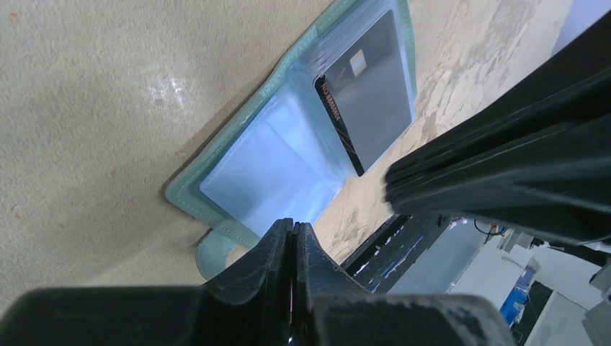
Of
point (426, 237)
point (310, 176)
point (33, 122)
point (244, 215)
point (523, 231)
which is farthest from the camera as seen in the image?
point (426, 237)

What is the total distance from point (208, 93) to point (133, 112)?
2.9 cm

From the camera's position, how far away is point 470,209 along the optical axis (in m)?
0.117

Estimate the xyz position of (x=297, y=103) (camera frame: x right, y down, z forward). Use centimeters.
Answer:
(-0.6, -3.4, 15.0)

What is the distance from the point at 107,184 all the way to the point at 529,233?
159 millimetres

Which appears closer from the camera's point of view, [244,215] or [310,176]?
[244,215]

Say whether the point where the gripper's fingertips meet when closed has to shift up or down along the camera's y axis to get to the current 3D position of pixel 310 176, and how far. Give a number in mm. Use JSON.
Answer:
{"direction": "up", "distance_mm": 23}

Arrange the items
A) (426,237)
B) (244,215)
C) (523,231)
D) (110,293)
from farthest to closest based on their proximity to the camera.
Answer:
(426,237) → (244,215) → (523,231) → (110,293)

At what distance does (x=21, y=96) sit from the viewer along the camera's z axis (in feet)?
0.282

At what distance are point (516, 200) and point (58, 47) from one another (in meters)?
0.154

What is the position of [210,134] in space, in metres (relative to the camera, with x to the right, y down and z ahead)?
(-0.042, -0.017, 0.134)

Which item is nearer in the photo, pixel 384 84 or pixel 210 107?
pixel 210 107

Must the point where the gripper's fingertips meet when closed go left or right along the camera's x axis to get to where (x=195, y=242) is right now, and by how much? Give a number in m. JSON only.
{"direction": "left", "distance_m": 0.049}

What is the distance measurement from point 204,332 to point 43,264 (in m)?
0.112

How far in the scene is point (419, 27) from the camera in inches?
8.24

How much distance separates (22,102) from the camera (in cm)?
8.7

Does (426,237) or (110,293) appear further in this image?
(426,237)

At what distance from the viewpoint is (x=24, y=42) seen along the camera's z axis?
82 mm

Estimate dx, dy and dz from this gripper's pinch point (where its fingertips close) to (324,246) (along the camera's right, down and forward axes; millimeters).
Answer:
(20, 34, 105)

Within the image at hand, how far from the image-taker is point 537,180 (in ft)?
0.320

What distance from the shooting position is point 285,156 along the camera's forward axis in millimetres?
159

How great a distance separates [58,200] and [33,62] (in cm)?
4.5

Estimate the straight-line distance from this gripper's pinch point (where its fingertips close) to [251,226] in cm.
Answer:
2.9

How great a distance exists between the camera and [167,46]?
106mm

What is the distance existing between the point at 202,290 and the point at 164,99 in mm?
99

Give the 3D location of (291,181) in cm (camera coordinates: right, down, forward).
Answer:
(-1.0, 0.4, 17.2)

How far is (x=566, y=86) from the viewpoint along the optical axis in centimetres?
9.2
